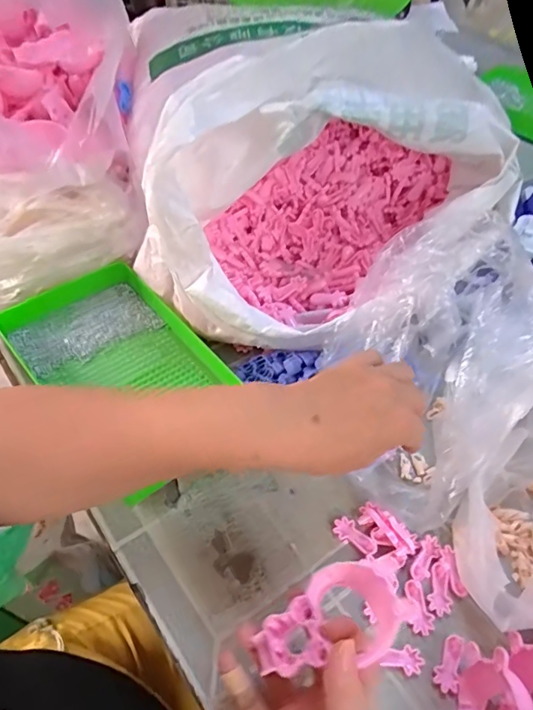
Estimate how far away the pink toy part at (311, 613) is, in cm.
30.6
